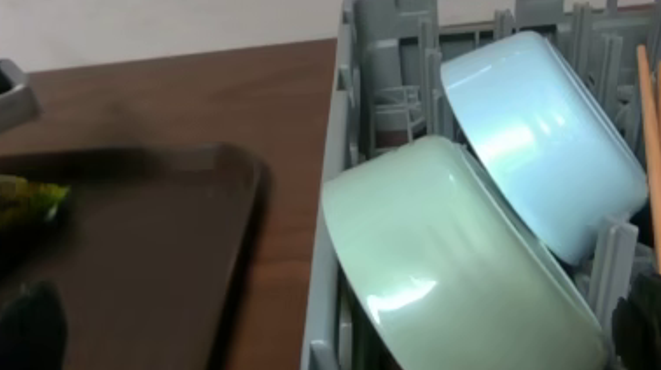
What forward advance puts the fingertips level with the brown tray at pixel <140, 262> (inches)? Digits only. 8.2
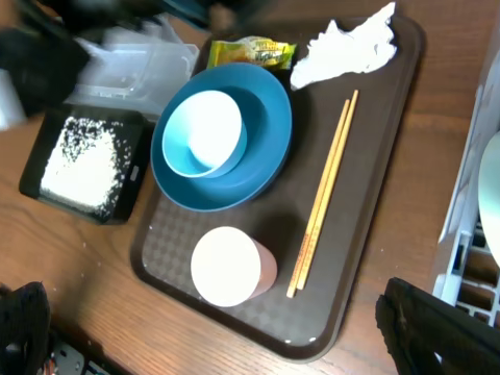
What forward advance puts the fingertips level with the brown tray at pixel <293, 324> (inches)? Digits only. 7.9
